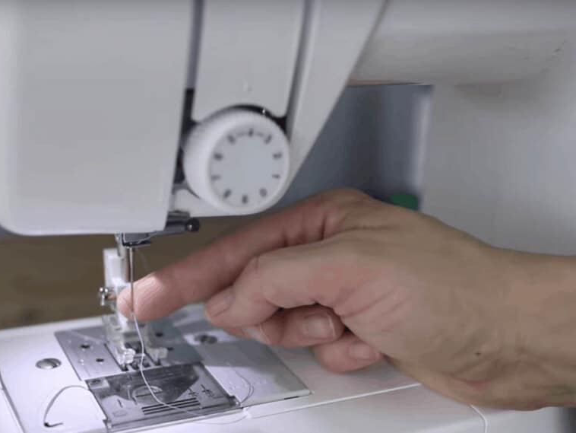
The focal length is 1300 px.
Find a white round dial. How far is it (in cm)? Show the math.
Pixel: (238, 161)
Edges: (185, 144), (286, 176)
Apparent span = sqrt((286 - 185)^2 + (176 - 144)^2) = 106 px
True span: about 3.0 cm
Distance = focal length * true span / apparent span = 1300 * 3.0 / 106 = 36.8 cm
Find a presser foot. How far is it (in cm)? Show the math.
Pixel: (131, 343)
Edges: (100, 319), (159, 363)
Apparent span = sqrt((159 - 100)^2 + (363 - 319)^2) = 74 px
True span: about 2.5 cm
Distance = focal length * true span / apparent span = 1300 * 2.5 / 74 = 43.9 cm
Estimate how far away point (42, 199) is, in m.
0.362
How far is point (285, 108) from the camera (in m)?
0.373
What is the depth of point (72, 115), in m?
0.350
